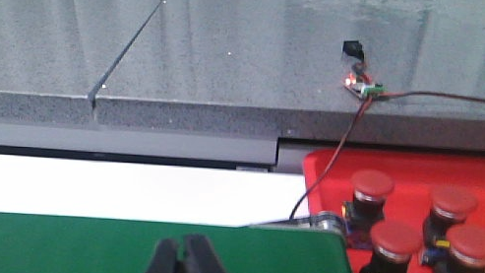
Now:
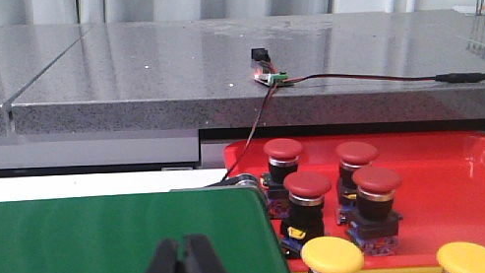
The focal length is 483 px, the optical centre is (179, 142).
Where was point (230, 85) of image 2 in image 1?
[318, 91]
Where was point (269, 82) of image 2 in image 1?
[362, 94]
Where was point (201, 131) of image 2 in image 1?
[281, 139]
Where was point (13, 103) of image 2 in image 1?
[97, 95]
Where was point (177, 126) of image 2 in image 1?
[257, 132]
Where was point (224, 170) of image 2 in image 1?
[302, 183]
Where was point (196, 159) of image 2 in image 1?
[272, 161]
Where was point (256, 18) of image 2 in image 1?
out of view
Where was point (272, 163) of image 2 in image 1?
[358, 197]
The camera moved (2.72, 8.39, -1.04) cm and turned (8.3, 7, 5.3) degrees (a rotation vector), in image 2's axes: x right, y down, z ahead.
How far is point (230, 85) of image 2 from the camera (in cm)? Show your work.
In image 1: (318, 91)
Lens distortion: small
Corrected for the turn = (318, 91) rotated by (-8.3, -7, -5.3) degrees = (253, 152)
Parallax in y = 152 - 85 = 67 px
Pixels from centre = 152 - 142 = 10 px
Depth = (focal length * move down - pixels from centre * move ahead) / parallax = (483 * 8.39 - 10 * (-1.04)) / 67 = (4052.37 - (-10.4)) / 67 = 4062.77 / 67 = 60.6 cm
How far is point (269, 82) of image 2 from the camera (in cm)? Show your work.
In image 1: (362, 94)
Lens distortion: small
Corrected for the turn = (362, 94) rotated by (-8.3, -7, -5.3) degrees = (295, 151)
Parallax in y = 151 - 82 = 69 px
Pixels from centre = 151 - 142 = 9 px
Depth = (focal length * move down - pixels from centre * move ahead) / parallax = (483 * 8.39 - 9 * (-1.04)) / 69 = (4052.37 - (-9.36)) / 69 = 4061.73 / 69 = 58.9 cm
